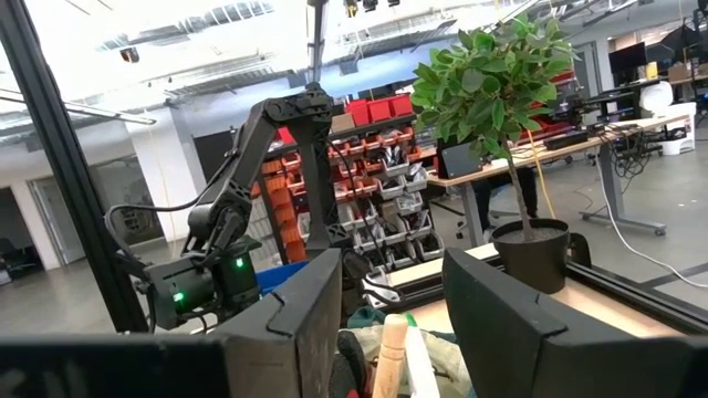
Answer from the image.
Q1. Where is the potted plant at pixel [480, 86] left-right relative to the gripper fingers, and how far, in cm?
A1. 15.0 centimeters to the right, roughly.

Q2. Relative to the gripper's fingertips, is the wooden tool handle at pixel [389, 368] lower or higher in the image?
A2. The wooden tool handle at pixel [389, 368] is lower in the image.

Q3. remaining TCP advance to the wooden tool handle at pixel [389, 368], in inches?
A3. 3.5 inches ahead.

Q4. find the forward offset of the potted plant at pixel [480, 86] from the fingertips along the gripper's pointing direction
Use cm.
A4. 38.6 centimeters.

